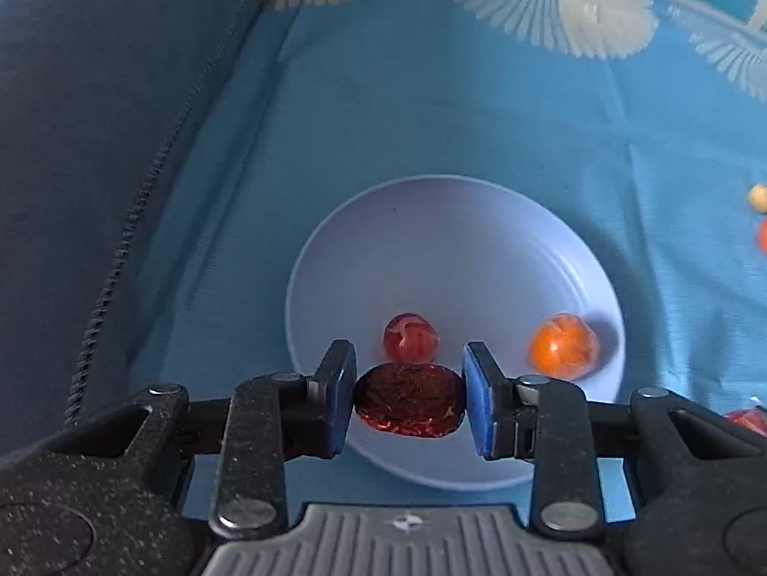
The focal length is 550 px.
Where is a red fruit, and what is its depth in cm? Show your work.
Location: (409, 336)
Edge pixels: (383, 338), (438, 338)
Span in the image = 438 - 383 = 55 px
Physical span: about 2.9 cm
Distance from the camera = focal length * physical span / span in the image = 550 * 2.9 / 55 = 29.0 cm
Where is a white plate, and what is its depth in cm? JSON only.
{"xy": [466, 253], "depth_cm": 34.2}
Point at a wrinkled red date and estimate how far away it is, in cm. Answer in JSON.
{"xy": [400, 399], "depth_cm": 13.4}
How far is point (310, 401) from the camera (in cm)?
10.2
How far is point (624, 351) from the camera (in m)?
0.322
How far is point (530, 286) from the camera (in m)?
0.334
